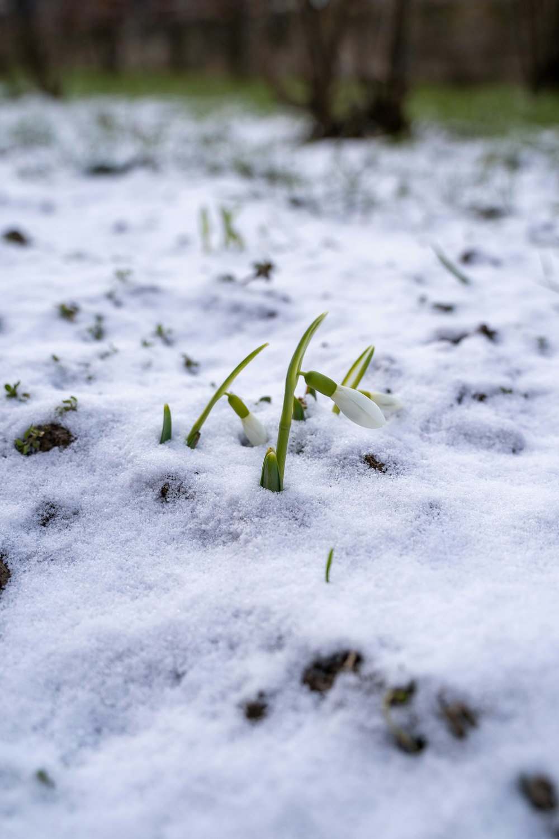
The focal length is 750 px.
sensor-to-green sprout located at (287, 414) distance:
29.3 cm
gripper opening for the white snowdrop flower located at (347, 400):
1.0 cm
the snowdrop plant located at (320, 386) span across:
4.0 cm
